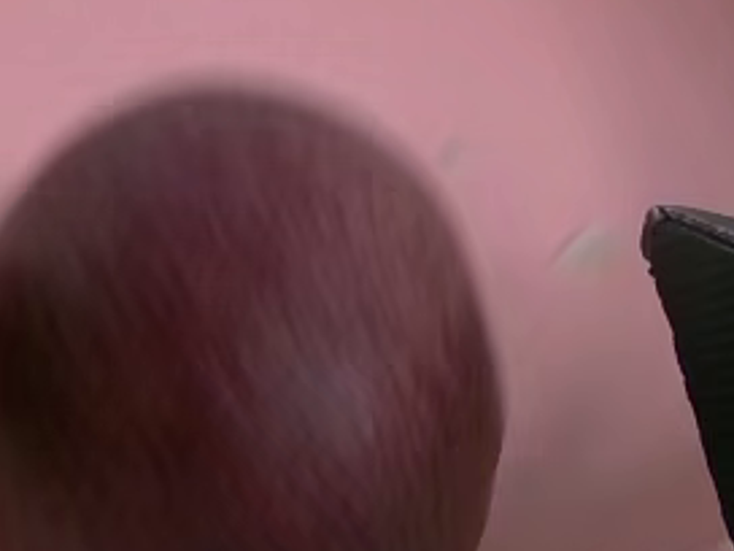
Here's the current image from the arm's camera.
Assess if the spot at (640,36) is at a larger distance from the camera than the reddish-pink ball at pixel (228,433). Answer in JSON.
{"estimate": true}
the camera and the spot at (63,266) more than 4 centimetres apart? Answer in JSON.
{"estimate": true}
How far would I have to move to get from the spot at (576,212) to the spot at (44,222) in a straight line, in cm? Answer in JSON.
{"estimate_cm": 10.1}
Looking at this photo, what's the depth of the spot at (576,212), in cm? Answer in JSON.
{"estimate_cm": 17.6}
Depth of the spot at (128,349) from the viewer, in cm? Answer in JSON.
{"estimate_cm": 9.3}
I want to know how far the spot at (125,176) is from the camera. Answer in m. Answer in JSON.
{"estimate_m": 0.097}
